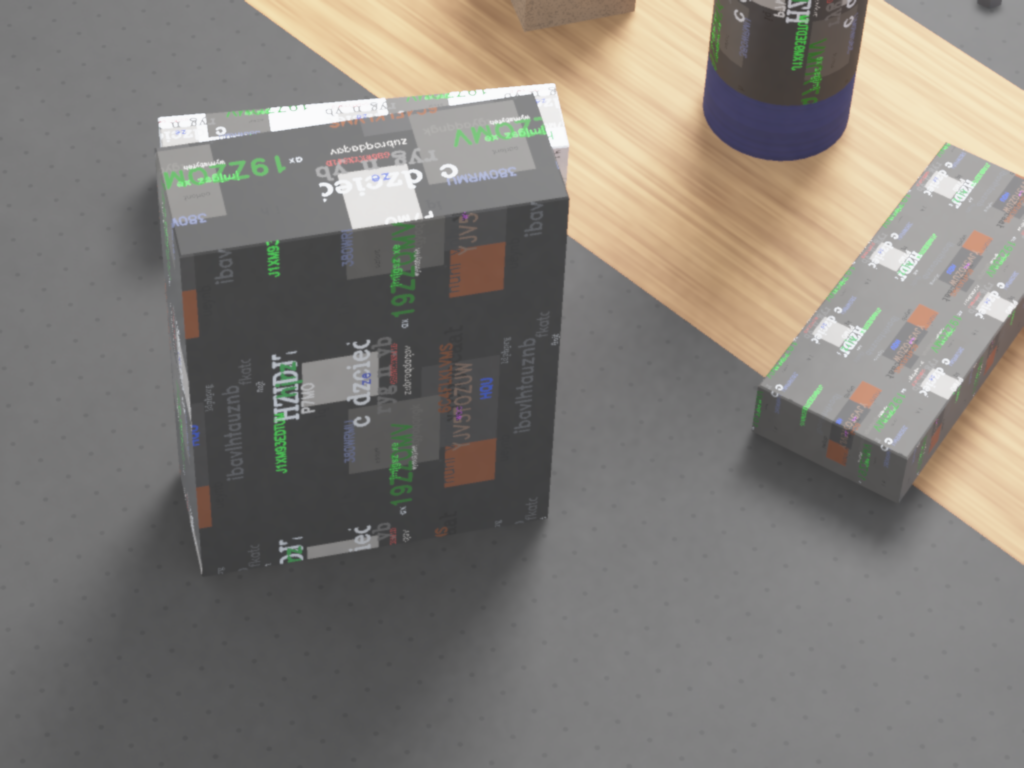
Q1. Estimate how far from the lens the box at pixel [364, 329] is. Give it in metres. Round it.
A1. Close to 1.3 meters.

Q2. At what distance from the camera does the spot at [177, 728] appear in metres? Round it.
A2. It's roughly 1.4 meters from the lens.

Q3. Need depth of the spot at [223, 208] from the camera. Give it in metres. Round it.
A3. Its depth is about 1.3 meters.

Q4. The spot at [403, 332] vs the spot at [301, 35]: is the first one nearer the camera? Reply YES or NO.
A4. YES

